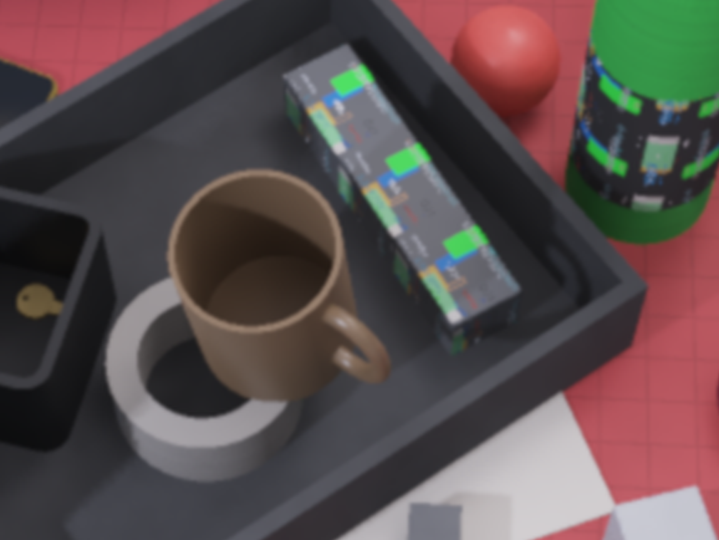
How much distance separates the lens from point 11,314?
1.21 m

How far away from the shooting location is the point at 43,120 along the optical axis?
119.1 cm

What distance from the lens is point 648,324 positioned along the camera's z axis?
3.977 ft

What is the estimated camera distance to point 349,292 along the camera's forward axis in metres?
1.08

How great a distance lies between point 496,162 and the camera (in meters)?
1.20

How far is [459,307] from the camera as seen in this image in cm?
116.8

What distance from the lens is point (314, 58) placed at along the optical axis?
129.9 cm

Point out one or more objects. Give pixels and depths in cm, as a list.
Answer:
- cube (434, 536): 111.4 cm

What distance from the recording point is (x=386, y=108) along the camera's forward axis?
4.045ft
